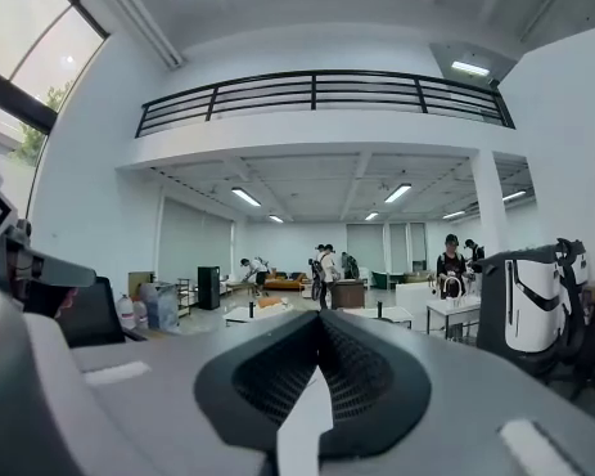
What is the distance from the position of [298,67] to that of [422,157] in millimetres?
2345

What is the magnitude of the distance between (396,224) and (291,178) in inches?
155.39

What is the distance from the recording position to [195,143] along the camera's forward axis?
2.125m

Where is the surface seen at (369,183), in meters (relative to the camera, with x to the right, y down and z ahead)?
(1.451, -1.098, 3.616)

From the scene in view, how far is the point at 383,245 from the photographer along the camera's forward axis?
18.859ft

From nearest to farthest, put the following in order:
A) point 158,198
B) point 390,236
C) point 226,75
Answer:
point 226,75 → point 158,198 → point 390,236

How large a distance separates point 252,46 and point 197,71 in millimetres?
1094

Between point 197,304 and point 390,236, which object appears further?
point 390,236

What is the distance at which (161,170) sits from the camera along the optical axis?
3.167 m

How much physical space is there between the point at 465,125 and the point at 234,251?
663.9cm

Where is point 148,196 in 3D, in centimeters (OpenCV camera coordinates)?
(-283.1, -71.1, 317.2)

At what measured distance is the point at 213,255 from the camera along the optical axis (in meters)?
5.560

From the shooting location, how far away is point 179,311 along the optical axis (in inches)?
145.95

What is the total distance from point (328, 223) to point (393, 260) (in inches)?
94.29

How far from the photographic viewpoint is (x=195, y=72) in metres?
2.587

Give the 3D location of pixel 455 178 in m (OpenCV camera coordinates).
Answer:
(2.790, -1.011, 2.647)

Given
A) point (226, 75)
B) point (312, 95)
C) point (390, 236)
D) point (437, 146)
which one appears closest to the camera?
point (437, 146)

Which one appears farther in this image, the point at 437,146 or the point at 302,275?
the point at 302,275

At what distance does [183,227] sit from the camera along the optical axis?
169.47 inches

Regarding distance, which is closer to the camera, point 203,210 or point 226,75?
point 226,75

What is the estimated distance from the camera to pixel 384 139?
68.92 inches

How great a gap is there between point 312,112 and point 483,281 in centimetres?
247.9

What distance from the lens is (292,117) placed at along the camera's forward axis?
75.73 inches
